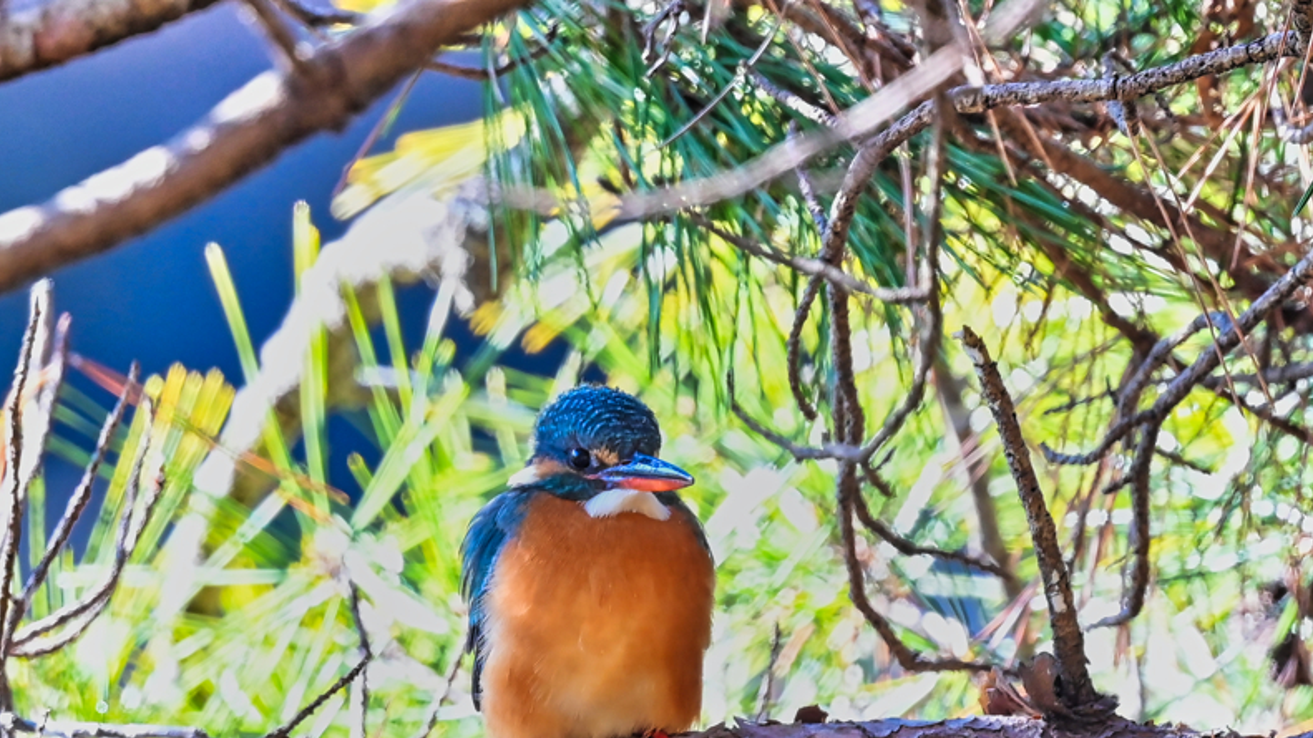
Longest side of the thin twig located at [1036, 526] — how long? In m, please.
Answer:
0.120 metres
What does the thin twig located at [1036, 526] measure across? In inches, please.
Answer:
0.3 inches
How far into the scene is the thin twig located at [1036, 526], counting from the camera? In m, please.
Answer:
0.699 metres
